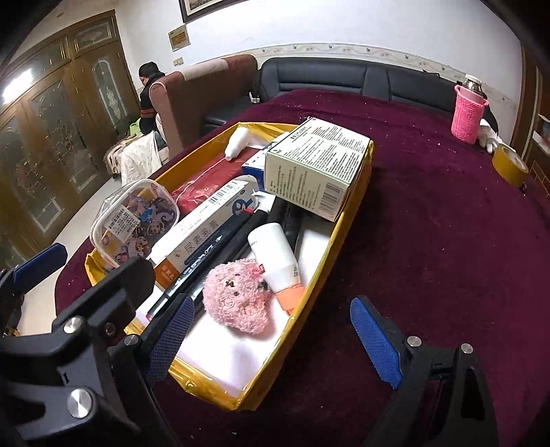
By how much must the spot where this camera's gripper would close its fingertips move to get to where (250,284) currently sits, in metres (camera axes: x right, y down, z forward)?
(-0.016, -0.004, 0.016)

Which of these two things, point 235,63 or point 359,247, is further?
point 235,63

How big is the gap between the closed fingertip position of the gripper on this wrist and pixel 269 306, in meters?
0.032

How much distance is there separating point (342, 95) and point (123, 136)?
299.8 cm

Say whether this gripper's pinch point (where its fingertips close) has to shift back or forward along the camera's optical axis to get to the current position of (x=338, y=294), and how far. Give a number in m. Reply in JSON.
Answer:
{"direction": "forward", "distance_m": 0.032}

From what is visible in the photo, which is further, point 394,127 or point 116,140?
point 116,140

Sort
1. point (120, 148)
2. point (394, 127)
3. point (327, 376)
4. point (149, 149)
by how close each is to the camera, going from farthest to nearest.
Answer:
point (120, 148)
point (149, 149)
point (394, 127)
point (327, 376)

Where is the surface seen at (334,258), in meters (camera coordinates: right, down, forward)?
(0.048, 0.016, 0.159)

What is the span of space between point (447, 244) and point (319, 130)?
0.600ft

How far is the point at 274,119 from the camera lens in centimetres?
41.1

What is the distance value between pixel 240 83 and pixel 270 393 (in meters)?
1.808

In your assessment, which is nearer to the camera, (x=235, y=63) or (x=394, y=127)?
(x=394, y=127)

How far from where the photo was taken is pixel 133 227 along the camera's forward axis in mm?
178

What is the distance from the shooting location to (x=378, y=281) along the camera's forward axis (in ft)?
0.532

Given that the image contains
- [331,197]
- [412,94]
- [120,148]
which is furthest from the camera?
[120,148]

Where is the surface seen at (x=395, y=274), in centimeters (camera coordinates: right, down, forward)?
(11.0, 3.3, 16.3)

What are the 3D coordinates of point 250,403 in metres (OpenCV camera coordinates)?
(-0.012, 0.096, 0.094)

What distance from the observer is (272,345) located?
13.7 centimetres

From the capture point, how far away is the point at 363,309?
0.093 m

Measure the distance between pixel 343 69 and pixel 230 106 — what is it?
2.730 feet

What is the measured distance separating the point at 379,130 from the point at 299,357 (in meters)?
0.414

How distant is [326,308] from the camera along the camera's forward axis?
0.509 ft

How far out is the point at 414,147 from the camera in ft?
0.978

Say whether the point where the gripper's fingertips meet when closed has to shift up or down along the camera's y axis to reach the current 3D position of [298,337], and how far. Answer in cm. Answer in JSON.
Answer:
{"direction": "down", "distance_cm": 3.8}

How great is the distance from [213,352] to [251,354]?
0.029 m

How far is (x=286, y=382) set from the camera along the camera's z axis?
12.2 centimetres

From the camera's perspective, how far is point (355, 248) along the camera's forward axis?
0.187m
